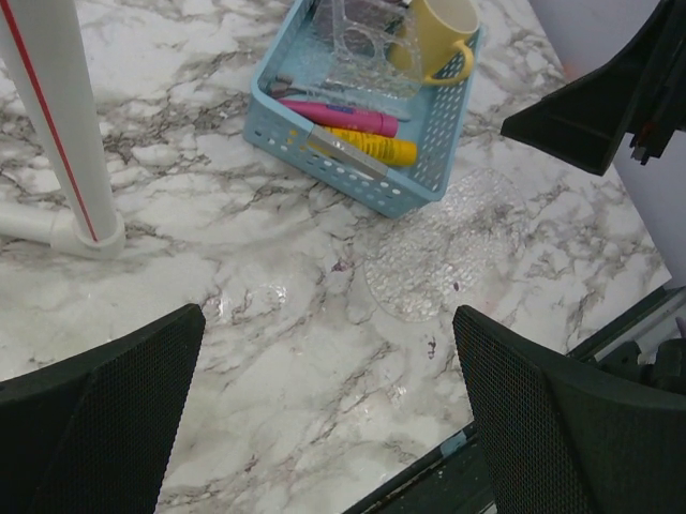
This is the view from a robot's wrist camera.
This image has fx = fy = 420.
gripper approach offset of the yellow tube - 0.319 m
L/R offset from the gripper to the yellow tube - right: 0.061 m
